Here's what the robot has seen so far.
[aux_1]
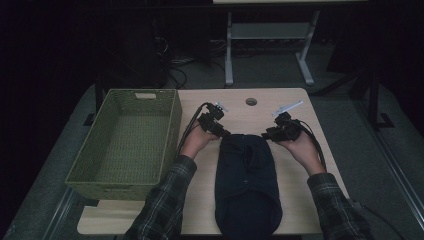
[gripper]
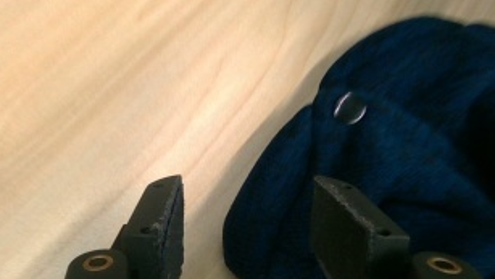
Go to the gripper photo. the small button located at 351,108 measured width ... 1 centimeter
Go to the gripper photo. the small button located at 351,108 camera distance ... 14 centimeters
